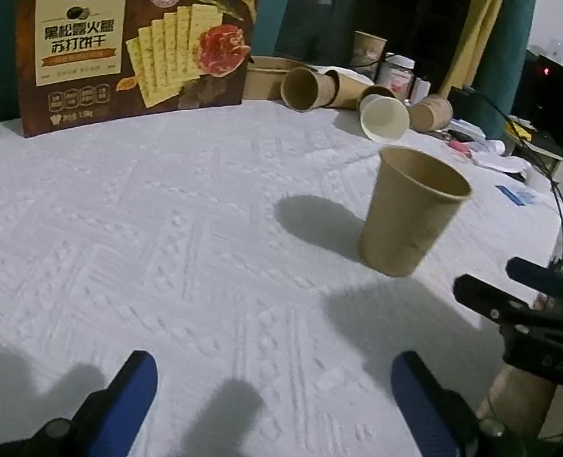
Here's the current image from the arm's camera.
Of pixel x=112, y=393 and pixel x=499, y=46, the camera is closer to pixel x=112, y=393.
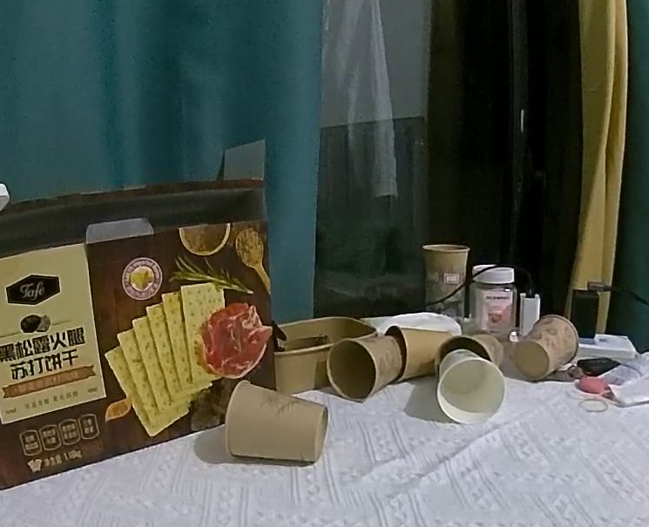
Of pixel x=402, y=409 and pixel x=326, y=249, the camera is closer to pixel x=402, y=409.
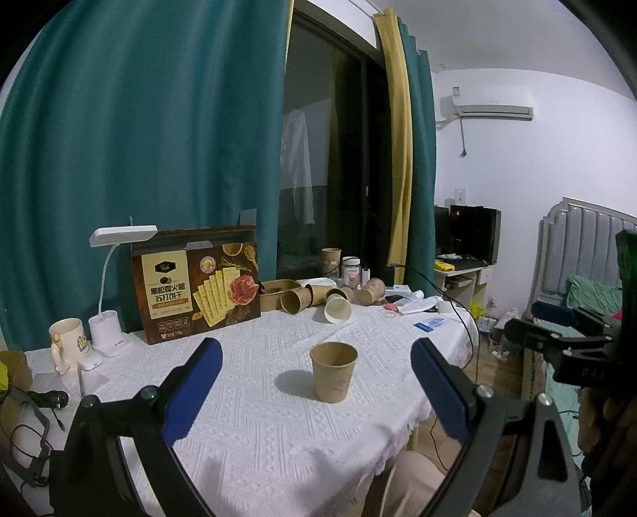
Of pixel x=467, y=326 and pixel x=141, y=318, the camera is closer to pixel x=141, y=318.
